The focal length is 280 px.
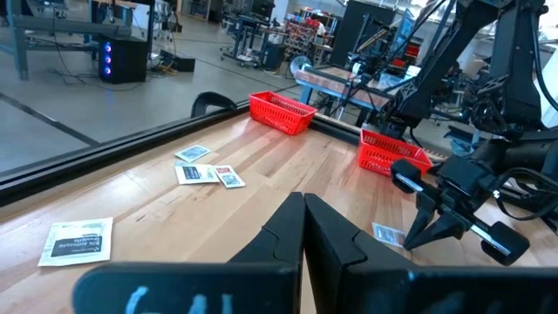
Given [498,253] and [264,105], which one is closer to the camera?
[498,253]

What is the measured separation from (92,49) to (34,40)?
1.528ft

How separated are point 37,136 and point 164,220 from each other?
1923mm

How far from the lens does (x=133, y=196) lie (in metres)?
0.336

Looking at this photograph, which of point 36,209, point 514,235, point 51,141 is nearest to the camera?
point 36,209

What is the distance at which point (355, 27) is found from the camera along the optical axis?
2.098m

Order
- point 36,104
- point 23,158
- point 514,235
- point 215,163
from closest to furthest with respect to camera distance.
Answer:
point 514,235, point 215,163, point 23,158, point 36,104

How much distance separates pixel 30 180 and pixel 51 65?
3.358 m

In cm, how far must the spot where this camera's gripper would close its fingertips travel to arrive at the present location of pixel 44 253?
25.9

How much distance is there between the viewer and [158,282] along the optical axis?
3.4cm

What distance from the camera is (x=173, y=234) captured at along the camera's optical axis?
30.0 cm

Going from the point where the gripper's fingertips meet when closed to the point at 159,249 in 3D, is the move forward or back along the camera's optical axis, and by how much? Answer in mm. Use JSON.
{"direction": "forward", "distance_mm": 167}

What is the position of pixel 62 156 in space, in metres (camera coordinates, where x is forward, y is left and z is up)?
(0.354, 0.278, 0.004)

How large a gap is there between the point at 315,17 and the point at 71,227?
3882 mm

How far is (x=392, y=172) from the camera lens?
44.0cm

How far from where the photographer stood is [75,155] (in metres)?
0.356

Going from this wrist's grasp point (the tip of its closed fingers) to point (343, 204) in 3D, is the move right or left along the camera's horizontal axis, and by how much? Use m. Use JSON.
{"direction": "right", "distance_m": 0.088}

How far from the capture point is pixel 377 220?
43.0cm

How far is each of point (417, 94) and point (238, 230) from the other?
50.1 centimetres

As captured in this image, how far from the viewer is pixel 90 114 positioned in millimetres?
2089

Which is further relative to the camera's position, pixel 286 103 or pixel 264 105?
pixel 286 103

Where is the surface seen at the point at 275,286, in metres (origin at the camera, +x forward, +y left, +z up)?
(0.035, 0.001, -0.016)

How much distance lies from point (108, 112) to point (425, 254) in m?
2.415

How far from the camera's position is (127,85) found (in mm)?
2822

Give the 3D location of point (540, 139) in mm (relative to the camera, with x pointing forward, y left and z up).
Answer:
(336, -312, 25)

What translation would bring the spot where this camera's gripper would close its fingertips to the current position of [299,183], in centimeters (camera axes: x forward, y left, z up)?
(36.0, -2.0, -2.0)

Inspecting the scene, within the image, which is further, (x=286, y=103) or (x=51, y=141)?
(x=51, y=141)
